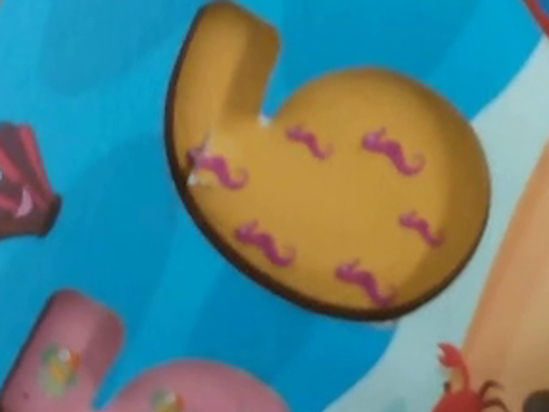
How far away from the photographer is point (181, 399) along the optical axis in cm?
14.0

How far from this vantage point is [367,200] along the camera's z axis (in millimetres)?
132

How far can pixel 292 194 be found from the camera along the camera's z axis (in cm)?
13.3

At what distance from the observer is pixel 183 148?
5.25 inches

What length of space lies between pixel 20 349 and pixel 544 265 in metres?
0.063

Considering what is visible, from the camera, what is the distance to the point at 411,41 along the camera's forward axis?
126 millimetres

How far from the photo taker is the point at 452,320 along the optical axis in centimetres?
13.2

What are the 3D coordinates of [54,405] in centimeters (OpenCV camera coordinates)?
(-2.6, 2.4, 14.3)

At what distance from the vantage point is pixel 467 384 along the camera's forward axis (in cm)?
13.4

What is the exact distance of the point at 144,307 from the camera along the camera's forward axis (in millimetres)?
138

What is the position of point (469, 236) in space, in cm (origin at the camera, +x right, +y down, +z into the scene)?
(2.2, 0.3, 13.0)

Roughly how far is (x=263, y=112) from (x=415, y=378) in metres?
0.035

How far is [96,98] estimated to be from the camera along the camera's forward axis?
0.133 m

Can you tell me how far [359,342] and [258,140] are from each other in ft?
0.086

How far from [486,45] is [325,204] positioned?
2.6cm

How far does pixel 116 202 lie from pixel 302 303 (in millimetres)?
25

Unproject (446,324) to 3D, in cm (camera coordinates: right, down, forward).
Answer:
(2.0, 1.4, 13.3)
